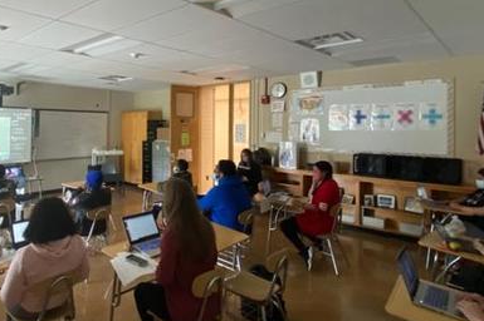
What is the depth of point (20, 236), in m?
2.71
